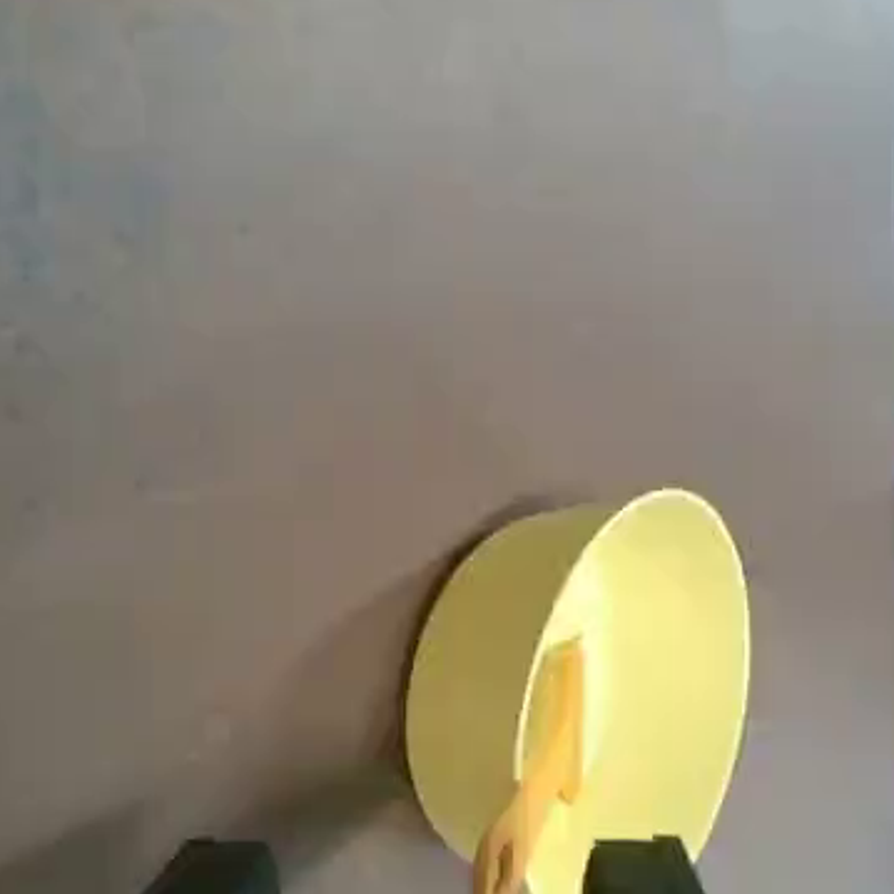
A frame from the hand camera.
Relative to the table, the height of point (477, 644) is 2.4 cm.
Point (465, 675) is 2.3 cm above the table.
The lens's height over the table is 15.9 cm.
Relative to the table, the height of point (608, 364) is 0.0 cm.
